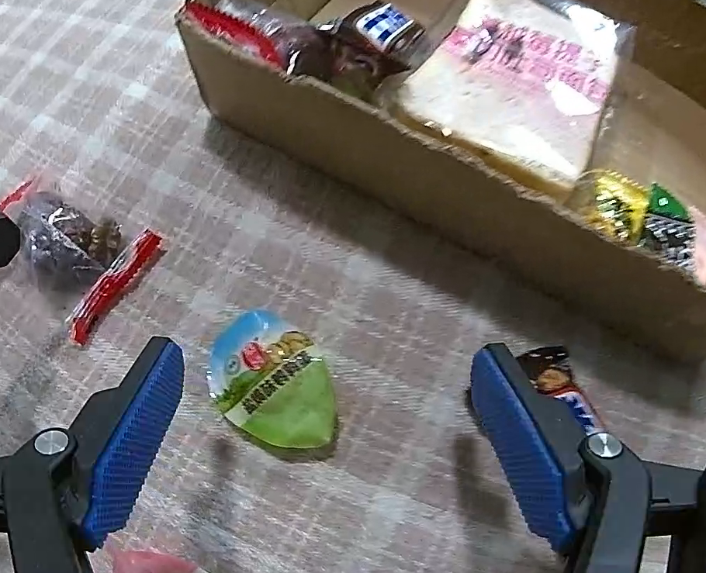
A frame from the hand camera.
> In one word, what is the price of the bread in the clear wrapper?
Unknown.
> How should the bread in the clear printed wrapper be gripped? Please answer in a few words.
Gently, to avoid crushing it.
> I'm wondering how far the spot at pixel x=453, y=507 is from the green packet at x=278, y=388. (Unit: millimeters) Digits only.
76
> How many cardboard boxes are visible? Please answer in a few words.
One cardboard box.
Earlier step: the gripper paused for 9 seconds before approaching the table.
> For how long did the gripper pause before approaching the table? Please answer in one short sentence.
The gripper paused for 9 seconds.
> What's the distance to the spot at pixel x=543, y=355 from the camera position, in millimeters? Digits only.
166
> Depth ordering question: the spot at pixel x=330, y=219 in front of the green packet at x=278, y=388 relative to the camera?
no
